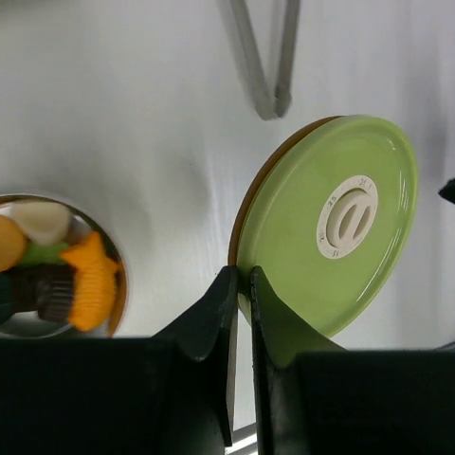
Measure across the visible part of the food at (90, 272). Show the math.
Actual size: about 5.9 cm
Endpoints: (86, 237), (98, 326)
Apparent size = sqrt((98 - 86)^2 + (326 - 237)^2) = 90 px
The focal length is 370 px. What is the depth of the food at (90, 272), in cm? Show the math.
Depth = focal length * actual size / apparent size = 370 * 5.9 / 90 = 24.3 cm
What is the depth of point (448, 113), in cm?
43.0
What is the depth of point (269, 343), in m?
0.076
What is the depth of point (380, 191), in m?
0.181
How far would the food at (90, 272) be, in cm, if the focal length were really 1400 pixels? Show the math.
Depth = focal length * actual size / apparent size = 1400 * 5.9 / 90 = 91.8 cm
